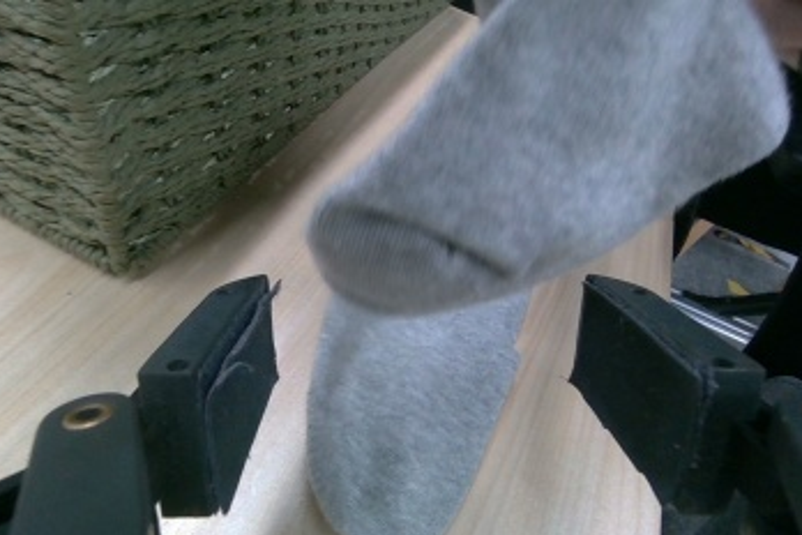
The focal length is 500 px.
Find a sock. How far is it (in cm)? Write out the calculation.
Position in the image: (413, 374)
Endpoints: (309, 424), (494, 424)
Apparent span = 494 - 309 = 185 px
Physical span ≈ 6.3 cm
Distance = focal length * physical span / apparent span = 500 * 6.3 / 185 = 17.0 cm
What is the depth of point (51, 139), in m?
0.144
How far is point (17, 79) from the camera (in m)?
0.133
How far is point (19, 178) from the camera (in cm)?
16.5
